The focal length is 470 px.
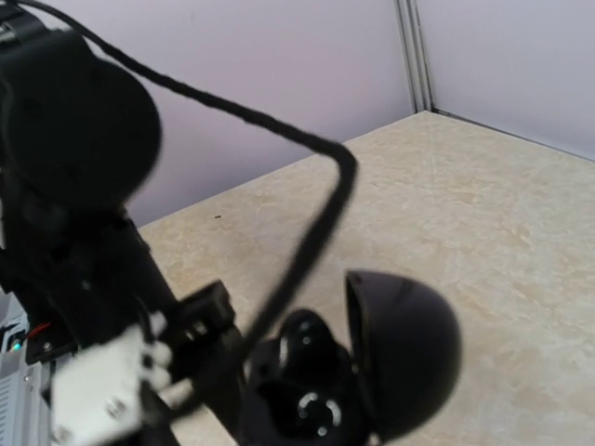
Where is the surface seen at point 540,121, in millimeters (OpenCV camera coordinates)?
(406, -167, 715)

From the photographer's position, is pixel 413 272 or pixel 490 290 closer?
pixel 490 290

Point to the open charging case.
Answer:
[372,373]

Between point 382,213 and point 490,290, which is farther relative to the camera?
point 382,213

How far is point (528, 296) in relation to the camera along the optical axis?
426 millimetres

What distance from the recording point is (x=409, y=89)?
97.3 centimetres

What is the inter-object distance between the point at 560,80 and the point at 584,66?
5.2cm

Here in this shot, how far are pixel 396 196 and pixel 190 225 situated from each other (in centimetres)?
32.7

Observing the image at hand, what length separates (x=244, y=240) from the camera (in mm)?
661

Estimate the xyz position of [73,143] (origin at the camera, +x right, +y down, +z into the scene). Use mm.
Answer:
(-74, -27, 151)

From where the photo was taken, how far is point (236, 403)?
0.22 meters

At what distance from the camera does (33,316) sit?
0.58 metres

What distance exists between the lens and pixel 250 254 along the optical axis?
24.68 inches

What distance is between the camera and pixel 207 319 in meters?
0.22

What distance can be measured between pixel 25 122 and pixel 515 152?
0.69 meters

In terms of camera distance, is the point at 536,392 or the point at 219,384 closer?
the point at 219,384

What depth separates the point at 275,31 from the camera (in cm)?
81.4

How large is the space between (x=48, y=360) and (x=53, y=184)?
0.47 meters
